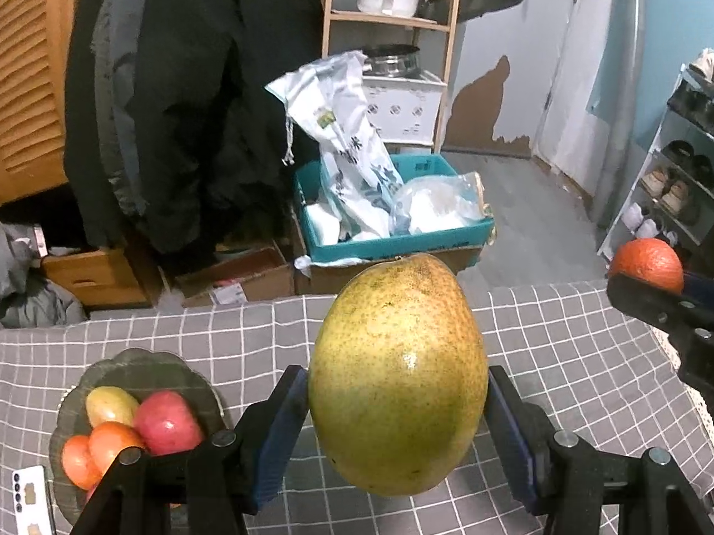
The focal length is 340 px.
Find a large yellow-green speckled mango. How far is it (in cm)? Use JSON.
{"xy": [397, 379], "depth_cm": 8.5}
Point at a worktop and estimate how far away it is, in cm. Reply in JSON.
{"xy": [561, 328], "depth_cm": 45.3}
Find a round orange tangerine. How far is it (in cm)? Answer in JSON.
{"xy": [648, 262], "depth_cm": 13.2}
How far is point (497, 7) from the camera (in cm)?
62.8
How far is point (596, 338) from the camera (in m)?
0.448
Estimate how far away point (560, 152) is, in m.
1.660
